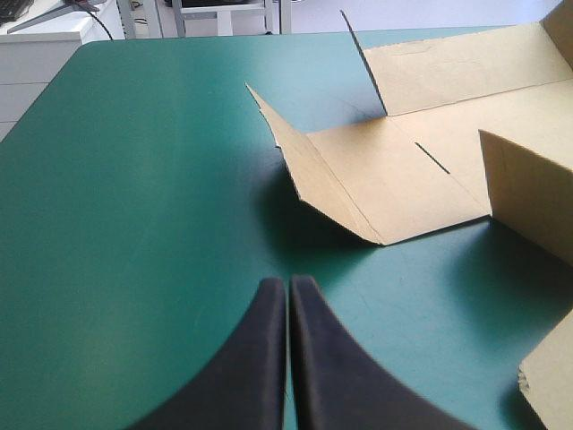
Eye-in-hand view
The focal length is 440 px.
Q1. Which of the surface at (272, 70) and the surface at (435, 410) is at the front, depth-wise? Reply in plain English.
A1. Looking at the surface at (272, 70) and the surface at (435, 410), the camera sits closer to the surface at (435, 410).

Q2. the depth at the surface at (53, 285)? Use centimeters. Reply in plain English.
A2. The surface at (53, 285) is at a depth of 34.1 centimetres.

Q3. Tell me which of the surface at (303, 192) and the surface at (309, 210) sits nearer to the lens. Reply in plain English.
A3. From the camera's viewpoint, the closer of the surface at (303, 192) and the surface at (309, 210) is the surface at (303, 192).

